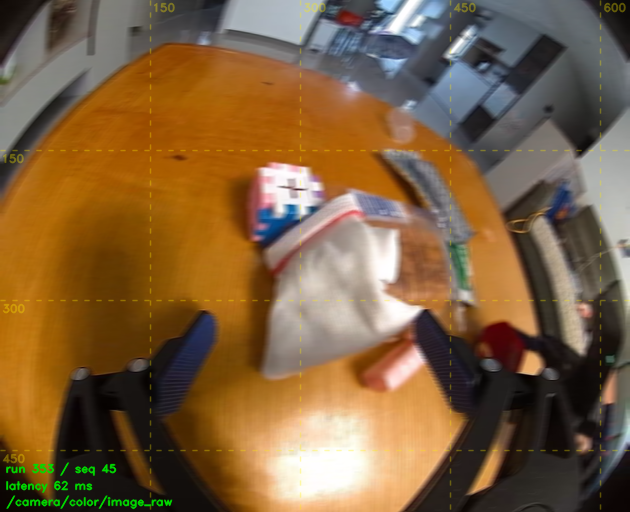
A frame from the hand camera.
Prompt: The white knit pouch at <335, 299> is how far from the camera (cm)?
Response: 11.9 centimetres

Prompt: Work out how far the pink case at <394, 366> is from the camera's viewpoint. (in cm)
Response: 13.7 centimetres

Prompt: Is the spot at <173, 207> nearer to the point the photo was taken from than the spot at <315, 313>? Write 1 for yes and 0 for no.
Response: 0

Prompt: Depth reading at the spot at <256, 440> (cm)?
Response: 10.2 centimetres

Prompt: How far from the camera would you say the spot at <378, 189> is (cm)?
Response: 25.0 centimetres

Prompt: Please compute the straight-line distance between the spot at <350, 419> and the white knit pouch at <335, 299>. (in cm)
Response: 8.5 centimetres

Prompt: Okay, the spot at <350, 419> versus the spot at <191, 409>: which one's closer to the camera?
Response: the spot at <191, 409>

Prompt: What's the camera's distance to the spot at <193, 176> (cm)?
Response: 16.3 centimetres

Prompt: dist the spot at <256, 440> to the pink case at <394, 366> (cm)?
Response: 9.5 centimetres

